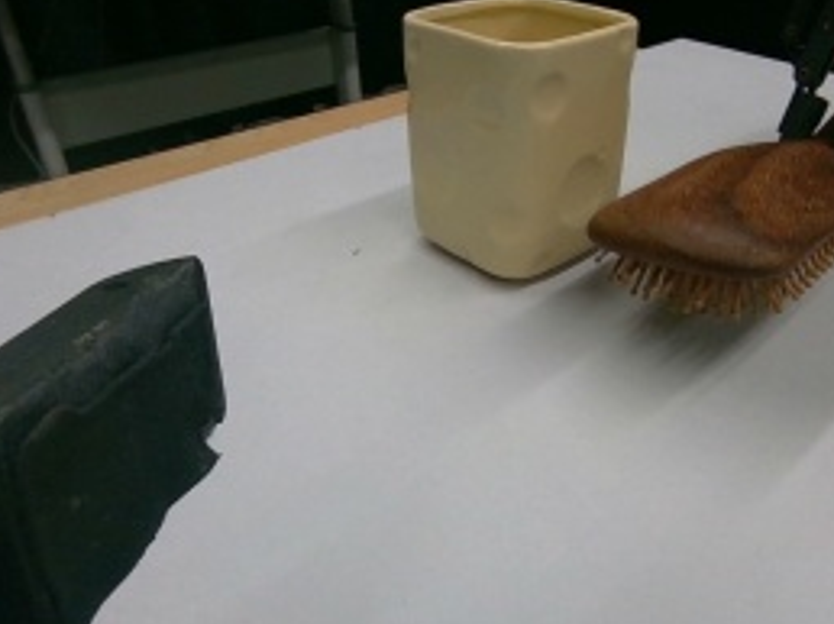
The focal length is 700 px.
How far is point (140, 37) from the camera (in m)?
1.794
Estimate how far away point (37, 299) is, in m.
0.315
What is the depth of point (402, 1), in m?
2.306
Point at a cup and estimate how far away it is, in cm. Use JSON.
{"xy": [515, 59], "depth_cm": 26.5}
